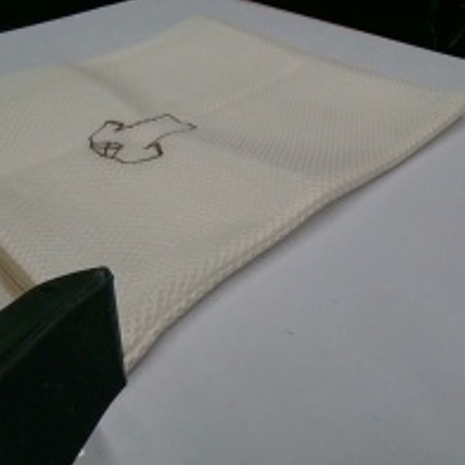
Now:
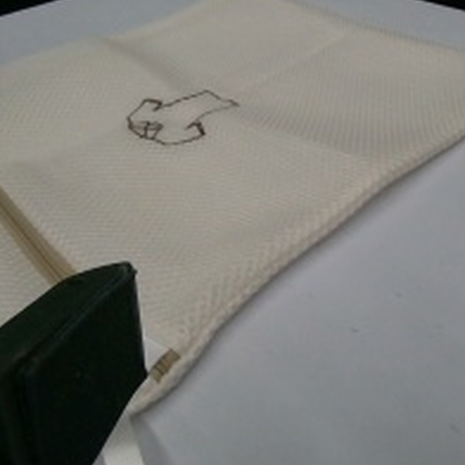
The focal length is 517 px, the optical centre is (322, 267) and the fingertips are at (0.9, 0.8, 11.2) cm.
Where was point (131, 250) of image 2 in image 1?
[85, 258]
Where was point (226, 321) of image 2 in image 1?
[171, 323]
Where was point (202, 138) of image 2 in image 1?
[160, 158]
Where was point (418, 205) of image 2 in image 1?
[358, 220]
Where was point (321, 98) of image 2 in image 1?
[275, 123]
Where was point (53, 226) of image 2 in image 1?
[11, 236]
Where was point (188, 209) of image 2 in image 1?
[142, 222]
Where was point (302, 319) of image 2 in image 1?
[243, 322]
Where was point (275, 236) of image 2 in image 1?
[221, 247]
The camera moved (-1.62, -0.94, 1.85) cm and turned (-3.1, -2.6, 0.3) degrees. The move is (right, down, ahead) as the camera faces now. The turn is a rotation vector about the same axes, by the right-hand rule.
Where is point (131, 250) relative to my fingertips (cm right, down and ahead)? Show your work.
In image 1: (85, 258)
Lens distortion: small
Without the rotation = (85, 258) rotated by (3.1, 2.6, -0.3) degrees = (112, 232)
Parallax in x = 112 - 131 = -19 px
Pixels from centre = 112 - 322 = -210 px
Depth = (focal length × move right - pixels from centre × move ahead) / parallax = (517 × (-1.62) - (-210) × 1.85) / (-19) = (-837.54 - (-388.5)) / (-19) = -449.04 / (-19) = 23.6 cm
Right of the camera = (x - centre x) × depth / focal length = (131 - 322) × 23.6 / 517 = -8.7 cm
Down from the camera = (y - centre y) × depth / focal length = (250 - 267) × 23.6 / 517 = -0.8 cm
From the fingertips = (right, down, depth) - fingertips = (-8.7, -0.8, 23.6) - (0.9, 0.8, 11.2) = (-9.6, -1.6, 12.4) cm
Is that point where the fingertips would close? no
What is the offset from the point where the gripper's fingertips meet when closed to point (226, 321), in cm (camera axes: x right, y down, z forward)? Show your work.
In image 1: (171, 323)
Lens distortion: small
Without the rotation = (171, 323) rotated by (3.1, 2.6, -0.3) degrees = (197, 295)
Parallax in x = 197 - 226 = -29 px
Pixels from centre = 197 - 322 = -125 px
Depth = (focal length × move right - pixels from centre × move ahead) / parallax = (517 × (-1.62) - (-125) × 1.85) / (-29) = (-837.54 - (-231.25)) / (-29) = -606.29 / (-29) = 20.9 cm
Right of the camera = (x - centre x) × depth / focal length = (226 - 322) × 20.9 / 517 = -3.9 cm
Down from the camera = (y - centre y) × depth / focal length = (321 - 267) × 20.9 / 517 = 2.2 cm
From the fingertips = (right, down, depth) - fingertips = (-3.9, 2.2, 20.9) - (0.9, 0.8, 11.2) = (-4.8, 1.4, 9.7) cm
Is that point where the fingertips would close? no
